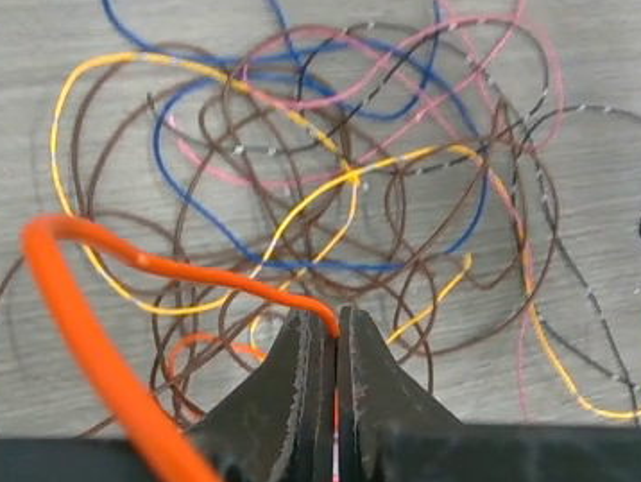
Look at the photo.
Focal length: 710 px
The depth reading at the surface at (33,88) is 27.1 cm.
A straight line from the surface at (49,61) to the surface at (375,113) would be 13.3 cm long.
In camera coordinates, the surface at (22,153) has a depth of 26.7 cm.
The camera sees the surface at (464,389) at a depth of 30.0 cm.
